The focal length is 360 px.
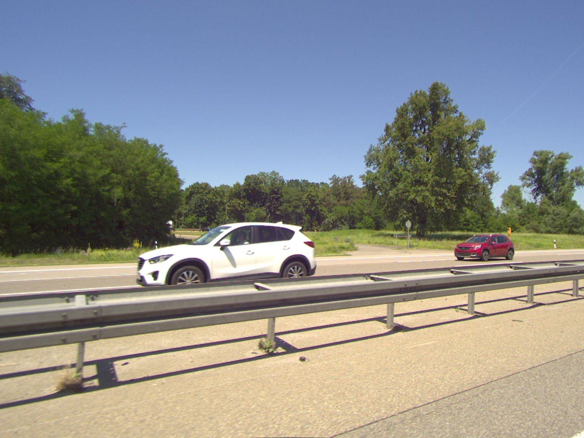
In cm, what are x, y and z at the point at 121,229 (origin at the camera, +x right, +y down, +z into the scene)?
(-2133, 127, 4518)

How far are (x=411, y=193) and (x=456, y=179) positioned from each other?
629 centimetres

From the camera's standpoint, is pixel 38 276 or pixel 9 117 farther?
pixel 9 117

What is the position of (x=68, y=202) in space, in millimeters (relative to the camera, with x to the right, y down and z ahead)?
(-21651, -1543, 34927)

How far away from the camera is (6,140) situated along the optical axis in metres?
29.5

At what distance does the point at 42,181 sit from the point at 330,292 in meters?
37.0

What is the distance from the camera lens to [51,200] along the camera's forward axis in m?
33.3

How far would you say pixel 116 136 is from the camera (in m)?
41.2

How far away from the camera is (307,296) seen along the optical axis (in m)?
4.27

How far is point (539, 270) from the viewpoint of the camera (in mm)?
7028

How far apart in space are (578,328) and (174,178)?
50.9m

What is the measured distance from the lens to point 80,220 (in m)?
35.9

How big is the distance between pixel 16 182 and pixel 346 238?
32071 mm

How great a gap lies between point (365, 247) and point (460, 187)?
50471 millimetres

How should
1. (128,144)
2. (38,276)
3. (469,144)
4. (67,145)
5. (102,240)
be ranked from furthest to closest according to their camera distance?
(469,144)
(128,144)
(102,240)
(67,145)
(38,276)

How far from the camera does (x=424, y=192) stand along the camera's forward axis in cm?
4853

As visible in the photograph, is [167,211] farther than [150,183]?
Yes

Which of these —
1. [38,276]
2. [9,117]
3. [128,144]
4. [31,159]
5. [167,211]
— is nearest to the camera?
[38,276]

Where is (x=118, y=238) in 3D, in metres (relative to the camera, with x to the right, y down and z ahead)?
(-20.96, 2.25, 43.58)

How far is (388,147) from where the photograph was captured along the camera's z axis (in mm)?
54288

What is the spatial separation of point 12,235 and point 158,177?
18.6m

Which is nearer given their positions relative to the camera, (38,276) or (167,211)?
(38,276)

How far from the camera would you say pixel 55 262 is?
17.6 m
